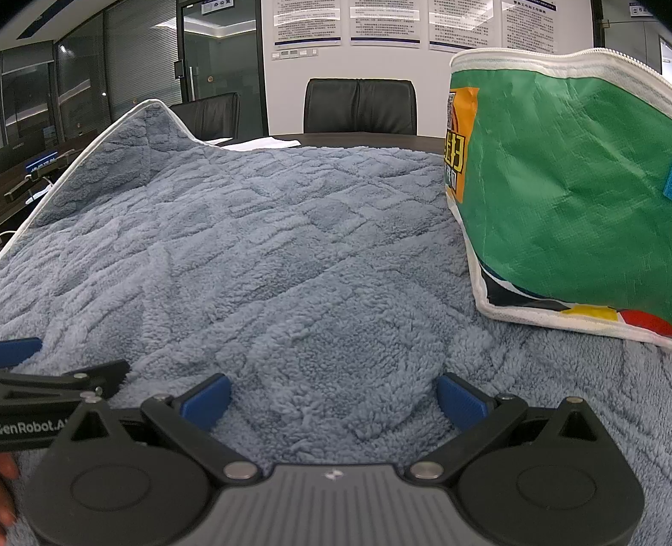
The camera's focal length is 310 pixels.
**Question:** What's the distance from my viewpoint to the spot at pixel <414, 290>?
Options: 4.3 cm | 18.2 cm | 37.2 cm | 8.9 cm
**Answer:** 18.2 cm

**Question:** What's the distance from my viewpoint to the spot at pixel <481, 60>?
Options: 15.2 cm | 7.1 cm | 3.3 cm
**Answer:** 15.2 cm

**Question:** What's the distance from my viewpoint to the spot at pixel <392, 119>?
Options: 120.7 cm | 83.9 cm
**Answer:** 120.7 cm

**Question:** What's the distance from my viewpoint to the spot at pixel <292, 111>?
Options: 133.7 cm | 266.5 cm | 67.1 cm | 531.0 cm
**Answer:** 266.5 cm

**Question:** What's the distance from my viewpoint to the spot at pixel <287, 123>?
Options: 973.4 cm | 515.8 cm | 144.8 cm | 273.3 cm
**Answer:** 273.3 cm

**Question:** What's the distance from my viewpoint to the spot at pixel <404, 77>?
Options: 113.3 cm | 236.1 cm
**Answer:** 236.1 cm

